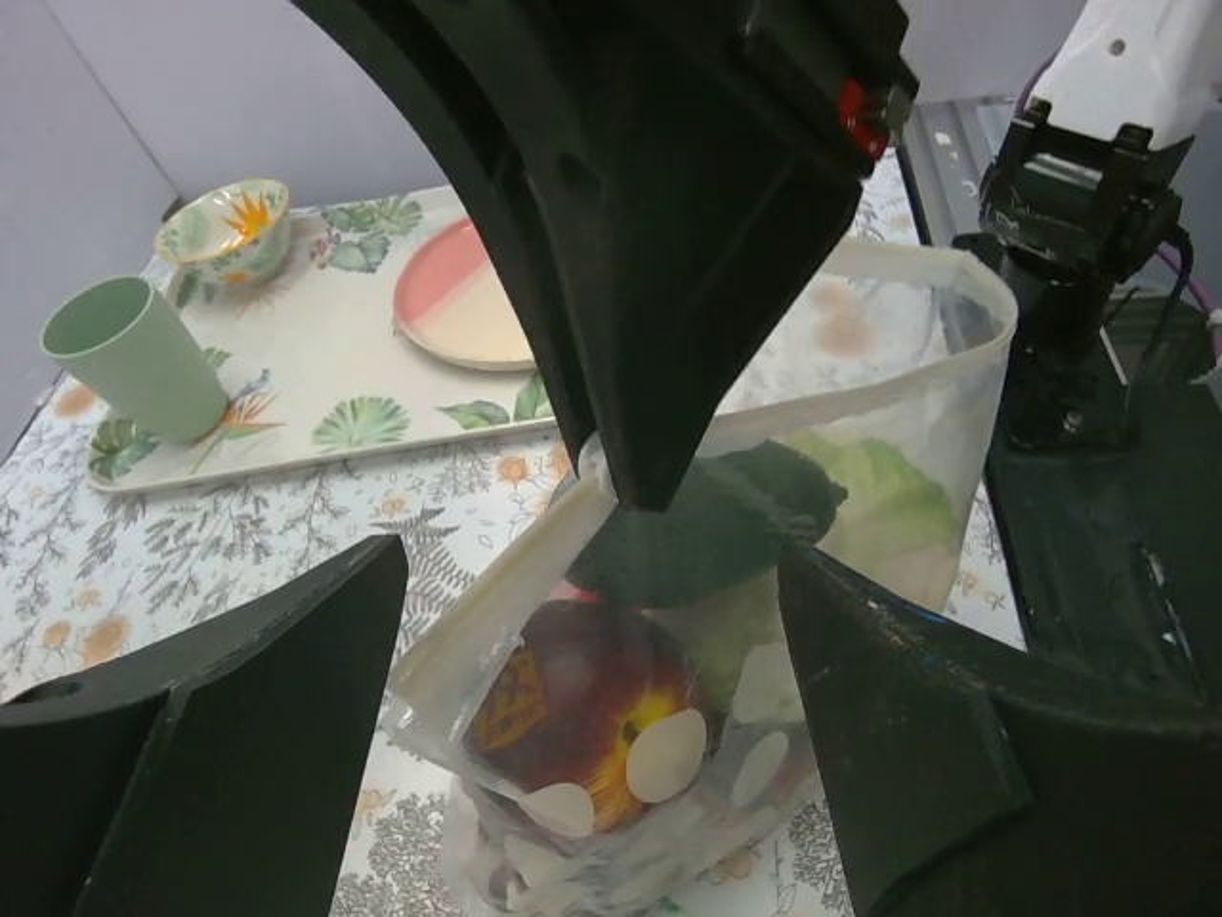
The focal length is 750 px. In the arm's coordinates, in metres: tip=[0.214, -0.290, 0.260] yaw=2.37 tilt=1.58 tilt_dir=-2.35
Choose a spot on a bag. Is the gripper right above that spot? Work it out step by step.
Bag: at (604, 698)
Going straight down, the gripper lands at: (621, 649)
Error right in the image ≈ -0.006 m
Error up in the image ≈ -0.008 m
Image right, in the arm's axes = (cos(yaw), sin(yaw)) = (cos(2.37), sin(2.37)) = (-0.717, 0.697)
Image up, in the arm's axes = (-sin(yaw), cos(yaw)) = (-0.697, -0.717)
Move = error right × image right + error up × image up = -0.006 × (-0.717, 0.697) + (-0.008) × (-0.697, -0.717) = (0.010, 0.002) m
Target = tip + move = (0.214, -0.290) + (0.010, 0.002) = (0.224, -0.288) m
Distance to move = √(0.010² + 0.002²) = 0.010 m
Lined up (within 0.02 m)? 0.010 < 0.02, so yes
